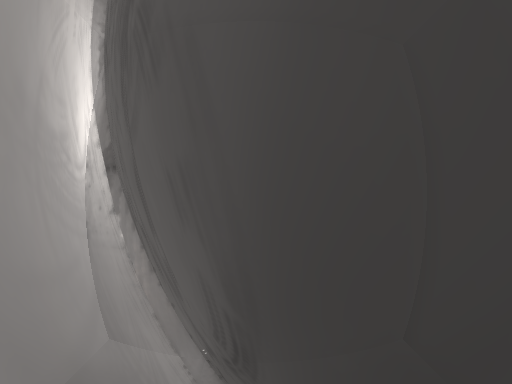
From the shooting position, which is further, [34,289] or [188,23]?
[188,23]

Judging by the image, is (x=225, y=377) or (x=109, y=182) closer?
(x=225, y=377)

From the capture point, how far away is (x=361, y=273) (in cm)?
9.2

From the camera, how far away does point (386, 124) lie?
0.218ft

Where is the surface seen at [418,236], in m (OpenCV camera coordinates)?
(0.063, 0.017, 0.066)

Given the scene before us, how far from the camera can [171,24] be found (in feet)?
0.579

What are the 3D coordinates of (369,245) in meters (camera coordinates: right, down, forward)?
(0.050, 0.024, 0.086)

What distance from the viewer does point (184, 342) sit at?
131.4 cm

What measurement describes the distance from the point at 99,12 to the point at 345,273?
9.410ft

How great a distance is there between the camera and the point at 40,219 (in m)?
0.117

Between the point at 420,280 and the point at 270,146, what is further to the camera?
the point at 270,146

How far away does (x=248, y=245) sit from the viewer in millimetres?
171

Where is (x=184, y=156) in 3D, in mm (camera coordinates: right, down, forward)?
(-78, -39, 228)

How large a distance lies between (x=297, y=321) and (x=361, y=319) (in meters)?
0.064

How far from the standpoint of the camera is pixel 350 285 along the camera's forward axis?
0.099m

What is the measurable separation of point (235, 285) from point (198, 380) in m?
1.580

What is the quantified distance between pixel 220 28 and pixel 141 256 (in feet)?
6.875

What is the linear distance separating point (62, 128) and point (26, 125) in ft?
0.679

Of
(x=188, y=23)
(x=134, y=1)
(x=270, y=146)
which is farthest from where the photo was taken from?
(x=134, y=1)

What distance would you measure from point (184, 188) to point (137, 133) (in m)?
0.305

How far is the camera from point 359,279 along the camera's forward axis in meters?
0.094

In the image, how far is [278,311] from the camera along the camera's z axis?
0.166 m

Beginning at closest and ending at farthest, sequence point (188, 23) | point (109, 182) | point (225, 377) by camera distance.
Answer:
point (188, 23) < point (225, 377) < point (109, 182)
